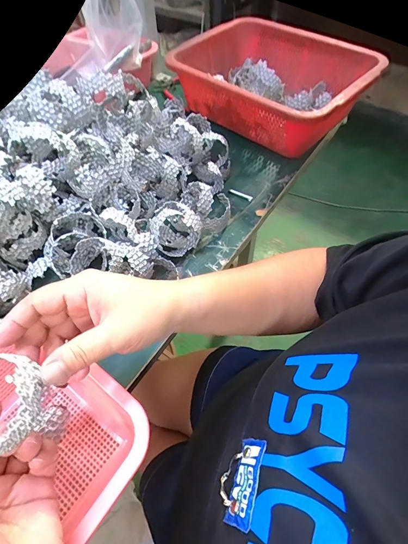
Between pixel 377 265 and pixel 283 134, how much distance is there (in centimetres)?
32.1

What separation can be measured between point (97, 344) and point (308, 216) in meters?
1.389

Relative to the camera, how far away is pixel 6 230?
339mm

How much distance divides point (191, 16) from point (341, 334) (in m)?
1.805

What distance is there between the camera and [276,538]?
16.9 cm

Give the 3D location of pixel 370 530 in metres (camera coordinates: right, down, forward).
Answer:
(0.080, 0.124, 0.145)

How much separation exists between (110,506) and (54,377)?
0.111 meters

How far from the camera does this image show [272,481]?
0.192 meters

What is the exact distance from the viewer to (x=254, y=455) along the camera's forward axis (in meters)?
0.214

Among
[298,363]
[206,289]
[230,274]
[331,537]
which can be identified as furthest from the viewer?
[230,274]

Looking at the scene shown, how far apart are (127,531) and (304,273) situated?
572mm

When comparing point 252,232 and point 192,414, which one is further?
point 192,414

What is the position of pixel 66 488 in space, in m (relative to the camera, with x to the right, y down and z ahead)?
(-0.129, 0.202, 0.283)

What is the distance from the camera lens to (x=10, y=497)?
7.98 inches

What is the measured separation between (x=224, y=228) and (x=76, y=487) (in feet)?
1.152

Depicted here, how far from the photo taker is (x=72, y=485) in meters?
0.285

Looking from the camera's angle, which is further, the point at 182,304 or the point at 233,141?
the point at 233,141

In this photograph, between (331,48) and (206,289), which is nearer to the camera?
(206,289)

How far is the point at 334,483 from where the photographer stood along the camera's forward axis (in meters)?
0.168

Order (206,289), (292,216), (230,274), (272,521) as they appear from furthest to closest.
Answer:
(292,216) > (230,274) > (206,289) > (272,521)

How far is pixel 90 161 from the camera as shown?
422 millimetres

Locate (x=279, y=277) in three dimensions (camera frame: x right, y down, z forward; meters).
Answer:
(0.077, 0.006, 0.307)

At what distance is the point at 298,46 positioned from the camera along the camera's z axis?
0.569 meters
